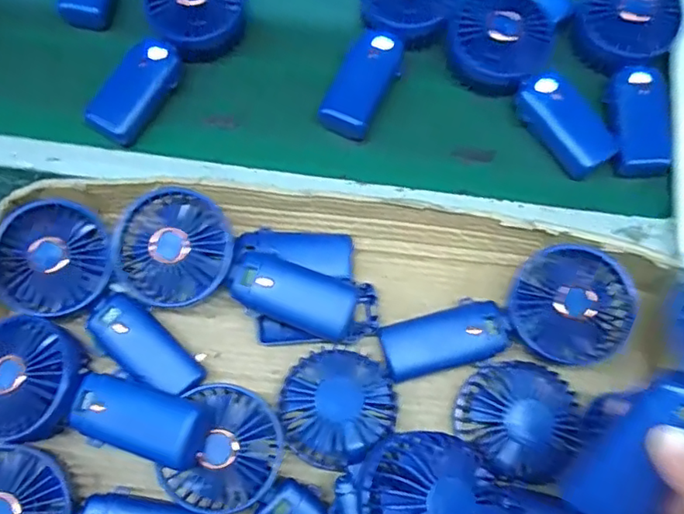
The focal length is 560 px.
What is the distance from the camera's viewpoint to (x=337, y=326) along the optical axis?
16.33 inches

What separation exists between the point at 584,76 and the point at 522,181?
0.368ft

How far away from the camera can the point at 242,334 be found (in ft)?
1.436

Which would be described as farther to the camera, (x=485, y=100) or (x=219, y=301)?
(x=485, y=100)

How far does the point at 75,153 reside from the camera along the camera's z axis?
50.0cm

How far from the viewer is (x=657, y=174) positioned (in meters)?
0.505

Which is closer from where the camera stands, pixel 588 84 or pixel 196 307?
pixel 196 307

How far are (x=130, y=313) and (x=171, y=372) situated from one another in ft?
0.177

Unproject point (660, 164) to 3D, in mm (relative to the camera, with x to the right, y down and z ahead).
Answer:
(268, -75, 502)

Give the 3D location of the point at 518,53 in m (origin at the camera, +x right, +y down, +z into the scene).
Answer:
(0.148, -0.169, 0.510)

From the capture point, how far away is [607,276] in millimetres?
431

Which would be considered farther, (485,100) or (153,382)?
(485,100)

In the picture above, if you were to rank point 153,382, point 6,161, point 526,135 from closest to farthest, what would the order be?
point 153,382, point 6,161, point 526,135

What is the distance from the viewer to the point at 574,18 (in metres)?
0.549

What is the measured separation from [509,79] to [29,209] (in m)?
0.406

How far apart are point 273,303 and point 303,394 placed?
0.235 feet

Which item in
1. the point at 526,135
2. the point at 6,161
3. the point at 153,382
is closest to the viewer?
the point at 153,382

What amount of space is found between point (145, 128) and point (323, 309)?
23.6 centimetres

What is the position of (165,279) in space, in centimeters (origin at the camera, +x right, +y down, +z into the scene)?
(-13.1, 1.9, 40.9)

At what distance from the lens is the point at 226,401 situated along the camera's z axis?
0.424 metres

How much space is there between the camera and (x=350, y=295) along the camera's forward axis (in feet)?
1.379

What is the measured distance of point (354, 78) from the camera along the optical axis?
0.507m

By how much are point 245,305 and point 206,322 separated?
4.0cm
